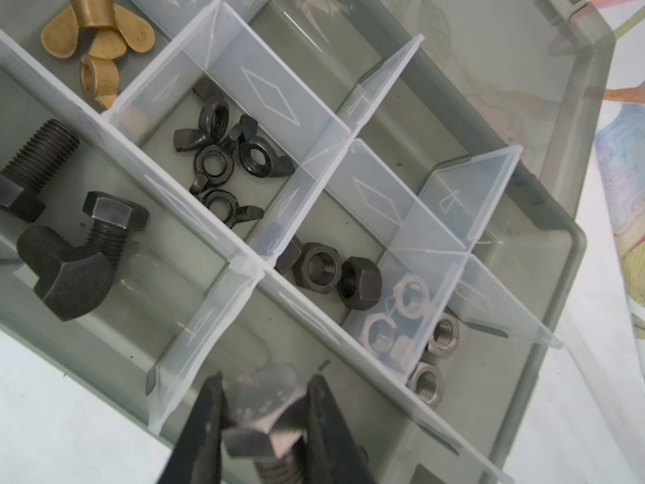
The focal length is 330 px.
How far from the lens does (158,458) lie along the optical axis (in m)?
0.152

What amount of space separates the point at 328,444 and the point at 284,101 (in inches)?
4.65

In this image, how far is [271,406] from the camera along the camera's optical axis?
8.6 cm

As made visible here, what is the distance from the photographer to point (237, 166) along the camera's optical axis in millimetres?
165

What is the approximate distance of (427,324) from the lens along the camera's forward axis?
0.153 metres

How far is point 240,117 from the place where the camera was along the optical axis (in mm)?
165

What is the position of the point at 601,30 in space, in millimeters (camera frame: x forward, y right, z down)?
(305, 227, -167)

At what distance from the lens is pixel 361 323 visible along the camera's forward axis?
18.5 centimetres

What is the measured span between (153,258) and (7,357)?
0.071m

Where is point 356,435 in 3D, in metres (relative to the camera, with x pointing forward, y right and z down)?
(0.201, 0.016, 0.101)

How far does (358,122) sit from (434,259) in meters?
0.074

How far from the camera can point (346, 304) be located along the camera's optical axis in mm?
184

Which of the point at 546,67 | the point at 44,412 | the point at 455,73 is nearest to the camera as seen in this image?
the point at 44,412

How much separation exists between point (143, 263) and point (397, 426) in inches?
6.67

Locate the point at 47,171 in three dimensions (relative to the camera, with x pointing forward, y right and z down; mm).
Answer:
(115, -115, -27)

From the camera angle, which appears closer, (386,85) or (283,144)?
(386,85)

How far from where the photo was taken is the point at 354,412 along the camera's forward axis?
0.200 m

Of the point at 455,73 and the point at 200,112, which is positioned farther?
the point at 455,73

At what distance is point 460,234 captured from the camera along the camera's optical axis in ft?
0.563

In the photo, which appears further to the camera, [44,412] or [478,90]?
[478,90]

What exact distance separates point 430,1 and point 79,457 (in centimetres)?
32.5

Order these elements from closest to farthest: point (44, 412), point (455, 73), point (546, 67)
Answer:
point (44, 412), point (455, 73), point (546, 67)

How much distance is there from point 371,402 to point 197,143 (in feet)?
0.549
